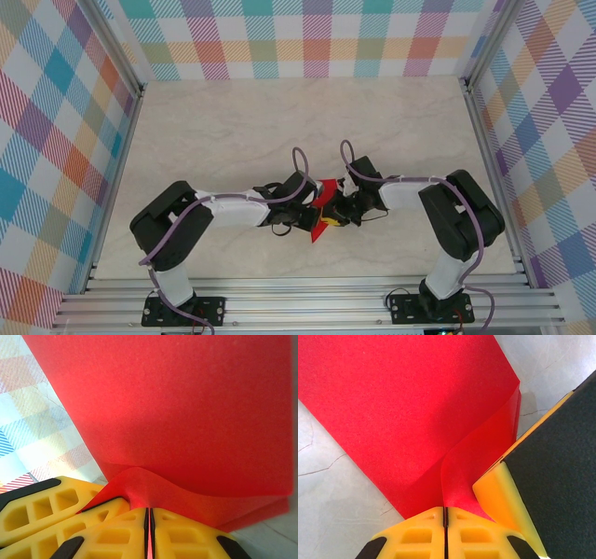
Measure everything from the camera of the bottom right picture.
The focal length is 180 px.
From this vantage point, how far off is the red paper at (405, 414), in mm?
86mm

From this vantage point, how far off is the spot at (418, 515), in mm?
79mm

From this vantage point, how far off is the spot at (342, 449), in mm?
80mm

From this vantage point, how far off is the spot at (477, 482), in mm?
87mm

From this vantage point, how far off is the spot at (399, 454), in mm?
86mm

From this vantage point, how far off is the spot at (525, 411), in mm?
112mm

